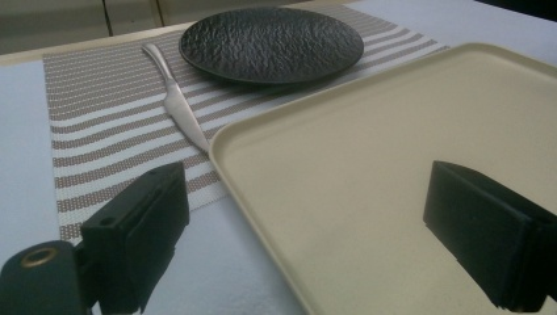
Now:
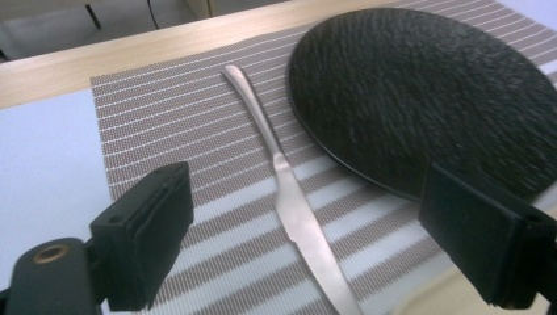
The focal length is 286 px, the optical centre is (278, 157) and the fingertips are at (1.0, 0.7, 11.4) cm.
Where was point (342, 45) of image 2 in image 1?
[227, 27]
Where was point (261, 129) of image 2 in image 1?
[163, 71]
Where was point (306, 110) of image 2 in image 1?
[190, 53]
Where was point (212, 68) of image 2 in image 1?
[136, 47]
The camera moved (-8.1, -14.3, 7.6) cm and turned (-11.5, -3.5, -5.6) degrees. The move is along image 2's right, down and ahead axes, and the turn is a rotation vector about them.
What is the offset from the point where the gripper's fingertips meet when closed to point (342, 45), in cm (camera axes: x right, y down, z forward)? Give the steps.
Match in image 1: (227, 27)
Lens distortion: small
Corrected for the turn = (227, 27) rotated by (11.5, 3.5, 5.6) degrees = (257, -53)
Disparity in y = -53 − 45 = -98 px
Pixels from centre = -53 − 157 = -210 px
Depth = (focal length × move down − pixels from centre × move ahead) / disparity = (286 × (-14.3) − (-210) × 7.6) / (-98) = (-4089.8 − (-1596)) / (-98) = -2493.8 / (-98) = 25.4 cm
Right of the camera ≈ 5.7 cm
Down from the camera ≈ -10.1 cm
From the fingertips = (right, down, depth) − fingertips = (5.7, -10.1, 25.4) − (1.0, 0.7, 11.4) = (4.7, -10.8, 14.0) cm
Between the fingers? no
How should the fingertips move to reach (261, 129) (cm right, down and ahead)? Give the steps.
Match in image 1: (163, 71)
Lens distortion: small
Corrected for the turn = (163, 71) rotated by (11.5, 3.5, 5.6) degrees = (186, -5)
Disparity in y = -5 − 129 = -134 px
Pixels from centre = -5 − 157 = -162 px
Depth = (focal length × move down − pixels from centre × move ahead) / disparity = (286 × (-14.3) − (-162) × 7.6) / (-134) = (-4089.8 − (-1231.2)) / (-134) = -2858.6 / (-134) = 21.3 cm
Right of the camera = (x − centre x) × depth / focal length = (261 − 278) × 21.3 / 286 = -1.3 cm
Down from the camera = (y − centre y) × depth / focal length = (129 − 157) × 21.3 / 286 = -2.1 cm
From the fingertips = (right, down, depth) − fingertips = (-1.3, -2.1, 21.3) − (1.0, 0.7, 11.4) = (-2.3, -2.8, 9.9) cm
Between the fingers? no
